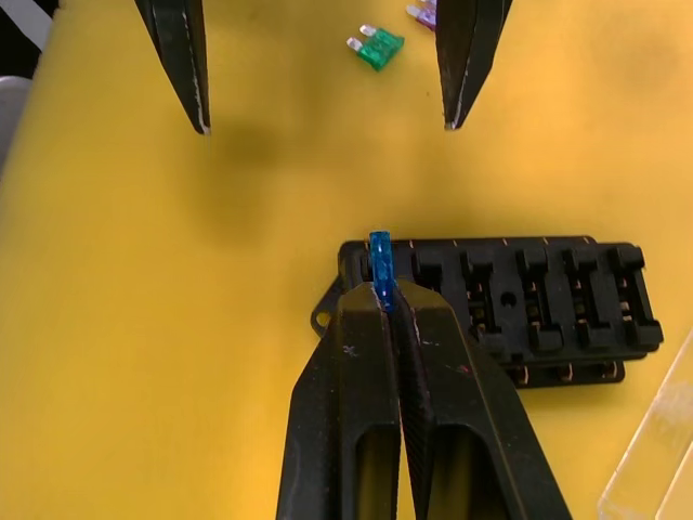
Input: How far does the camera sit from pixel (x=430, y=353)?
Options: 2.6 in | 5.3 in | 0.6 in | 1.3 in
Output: 2.6 in
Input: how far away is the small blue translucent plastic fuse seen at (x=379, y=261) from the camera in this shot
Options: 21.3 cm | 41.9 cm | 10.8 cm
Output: 10.8 cm
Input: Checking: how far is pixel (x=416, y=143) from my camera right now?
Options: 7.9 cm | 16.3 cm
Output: 16.3 cm
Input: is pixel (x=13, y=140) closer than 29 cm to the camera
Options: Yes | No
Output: Yes
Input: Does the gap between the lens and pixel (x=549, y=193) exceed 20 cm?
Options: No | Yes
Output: No
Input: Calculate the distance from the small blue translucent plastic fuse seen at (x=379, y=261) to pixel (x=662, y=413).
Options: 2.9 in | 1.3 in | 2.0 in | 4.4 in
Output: 4.4 in
